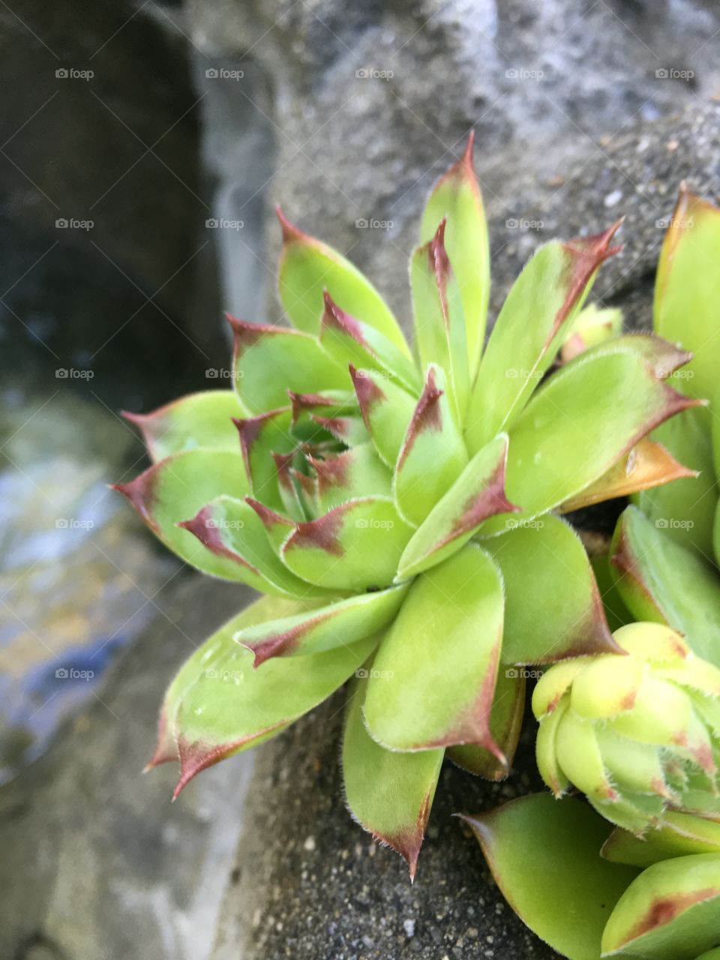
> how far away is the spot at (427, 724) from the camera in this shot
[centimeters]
9.2 centimeters
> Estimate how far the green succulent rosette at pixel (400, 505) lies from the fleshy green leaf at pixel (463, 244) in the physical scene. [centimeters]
3.4 centimeters
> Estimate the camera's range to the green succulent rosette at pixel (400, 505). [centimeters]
10.3 centimeters
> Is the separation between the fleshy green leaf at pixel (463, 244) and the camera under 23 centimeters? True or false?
true
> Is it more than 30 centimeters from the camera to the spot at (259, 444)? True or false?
false
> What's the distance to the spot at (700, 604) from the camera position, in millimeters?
99 millimeters
